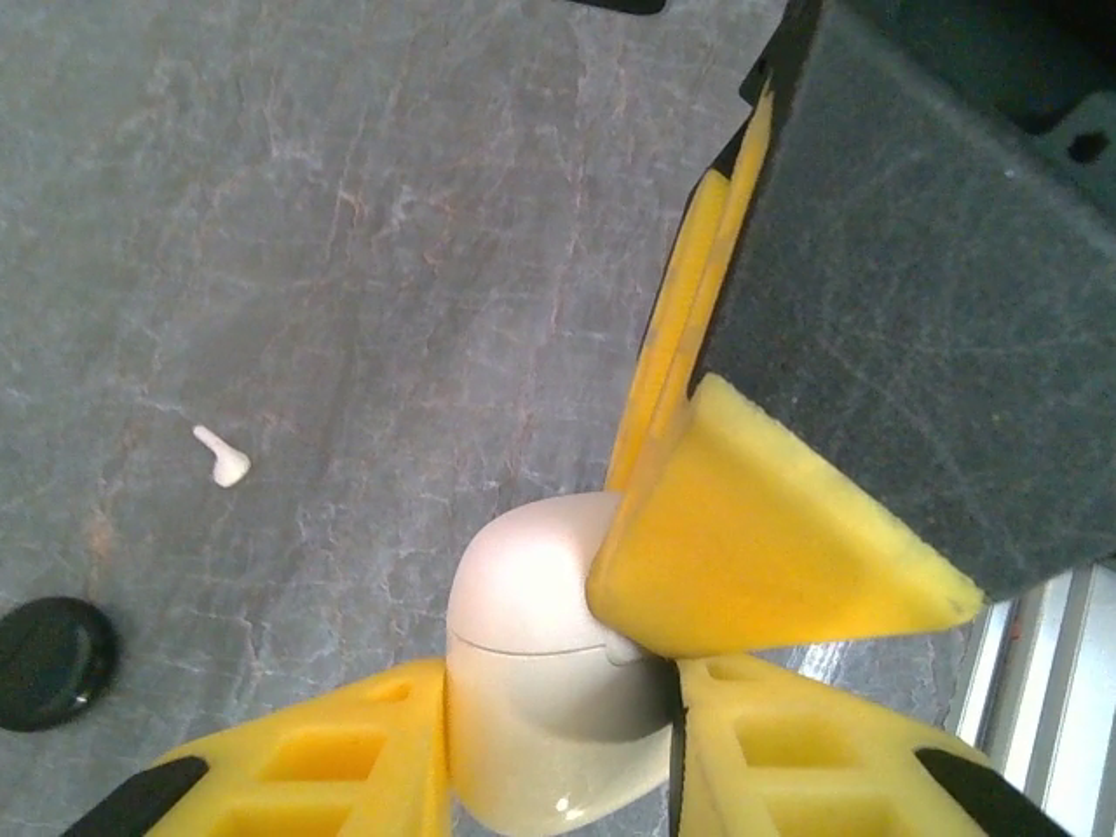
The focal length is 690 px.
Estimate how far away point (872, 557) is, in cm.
6.2
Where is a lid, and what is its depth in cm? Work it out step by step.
Location: (56, 640)
Endpoints: (58, 597), (58, 724)
Apparent span = 724 - 597 = 127 px
Real span ~ 4.7 cm
Distance from the camera = focal length * real span / apparent span = 690 * 4.7 / 127 = 25.5 cm
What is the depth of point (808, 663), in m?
0.294
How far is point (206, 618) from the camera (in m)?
0.284
